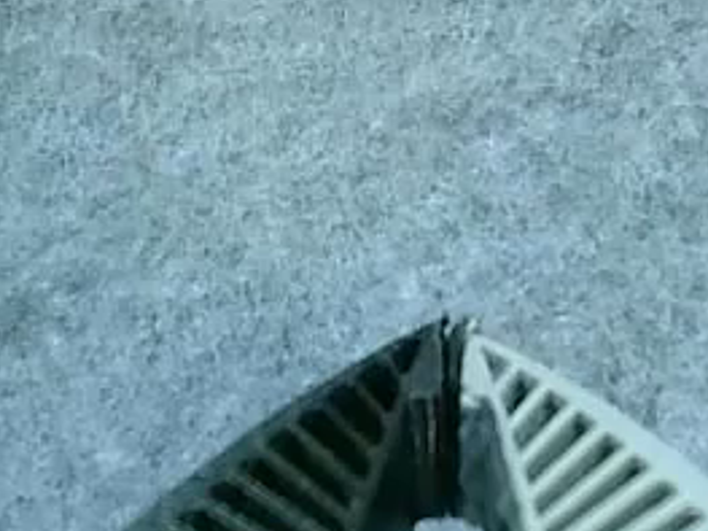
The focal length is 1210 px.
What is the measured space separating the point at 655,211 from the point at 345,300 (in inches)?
1.85

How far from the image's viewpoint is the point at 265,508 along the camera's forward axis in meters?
0.10

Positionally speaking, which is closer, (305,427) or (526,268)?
(305,427)

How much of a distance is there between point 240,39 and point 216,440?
0.212 feet

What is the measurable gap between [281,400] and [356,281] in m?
0.02

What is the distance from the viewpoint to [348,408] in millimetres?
119

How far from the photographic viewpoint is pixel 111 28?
8.30 inches

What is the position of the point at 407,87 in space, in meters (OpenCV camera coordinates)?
(0.008, -0.027, 0.186)

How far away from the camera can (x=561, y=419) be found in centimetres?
10.9

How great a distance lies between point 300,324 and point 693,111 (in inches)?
2.56

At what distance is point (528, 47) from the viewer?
180 millimetres

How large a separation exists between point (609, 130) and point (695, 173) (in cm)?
1.4

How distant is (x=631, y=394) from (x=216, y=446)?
0.06 metres

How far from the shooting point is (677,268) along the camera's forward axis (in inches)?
6.37

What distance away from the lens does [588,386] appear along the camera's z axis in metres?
0.16

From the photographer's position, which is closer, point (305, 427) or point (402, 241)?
point (305, 427)

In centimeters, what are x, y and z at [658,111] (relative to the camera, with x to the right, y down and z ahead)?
(4.3, -2.2, 16.9)

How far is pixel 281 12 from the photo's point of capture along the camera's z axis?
0.652ft

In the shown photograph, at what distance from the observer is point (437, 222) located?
0.584 feet

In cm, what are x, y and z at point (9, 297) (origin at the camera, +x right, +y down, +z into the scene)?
(-5.4, 0.5, 20.3)
